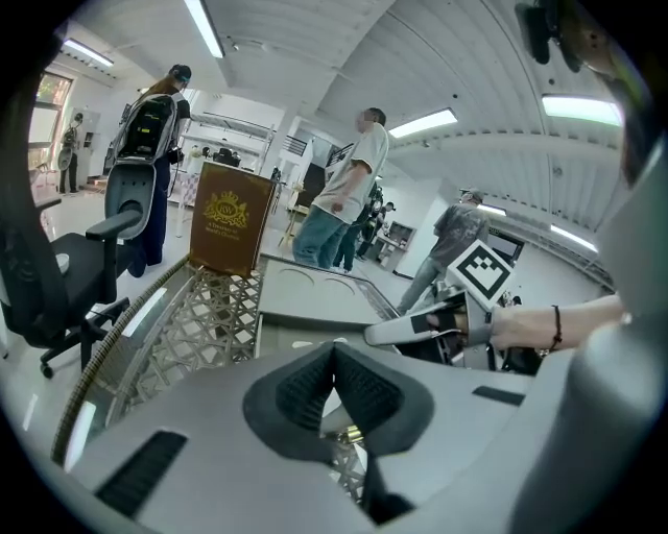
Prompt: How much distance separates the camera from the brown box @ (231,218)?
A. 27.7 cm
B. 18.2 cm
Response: A

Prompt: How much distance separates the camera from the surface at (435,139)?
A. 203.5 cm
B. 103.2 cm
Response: A

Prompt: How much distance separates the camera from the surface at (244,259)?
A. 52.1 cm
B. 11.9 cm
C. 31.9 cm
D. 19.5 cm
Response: C

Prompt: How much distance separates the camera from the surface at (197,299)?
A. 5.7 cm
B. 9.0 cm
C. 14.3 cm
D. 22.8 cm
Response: D

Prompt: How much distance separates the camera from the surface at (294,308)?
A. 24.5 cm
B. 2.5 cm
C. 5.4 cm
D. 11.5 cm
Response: A

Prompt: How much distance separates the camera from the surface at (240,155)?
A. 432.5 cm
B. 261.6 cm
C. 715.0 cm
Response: B

